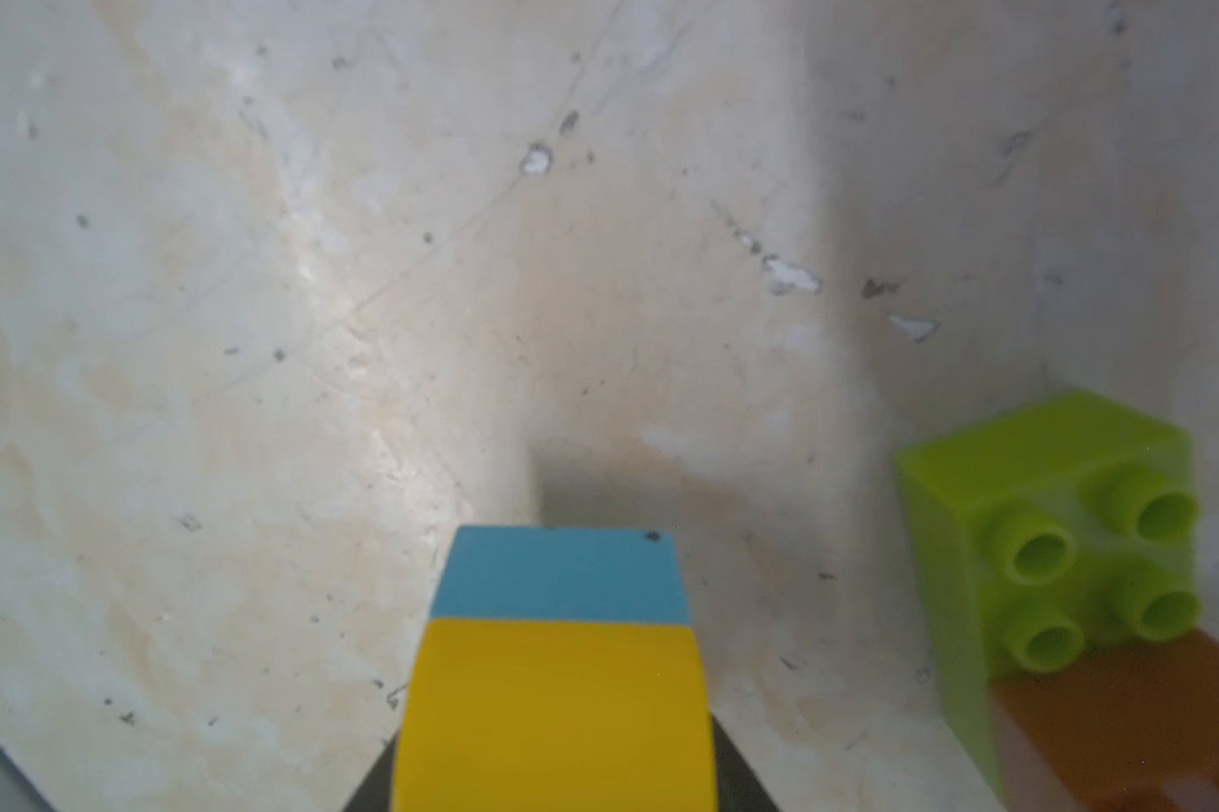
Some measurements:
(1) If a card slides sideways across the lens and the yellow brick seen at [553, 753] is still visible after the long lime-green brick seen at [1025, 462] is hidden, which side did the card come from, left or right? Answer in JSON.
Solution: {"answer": "right"}
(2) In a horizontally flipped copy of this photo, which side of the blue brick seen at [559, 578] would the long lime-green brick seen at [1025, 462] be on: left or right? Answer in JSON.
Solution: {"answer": "left"}
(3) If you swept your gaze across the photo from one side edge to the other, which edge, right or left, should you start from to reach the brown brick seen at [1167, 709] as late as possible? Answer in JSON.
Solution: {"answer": "left"}
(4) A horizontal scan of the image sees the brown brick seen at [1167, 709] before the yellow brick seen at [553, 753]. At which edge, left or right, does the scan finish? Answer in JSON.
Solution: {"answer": "left"}
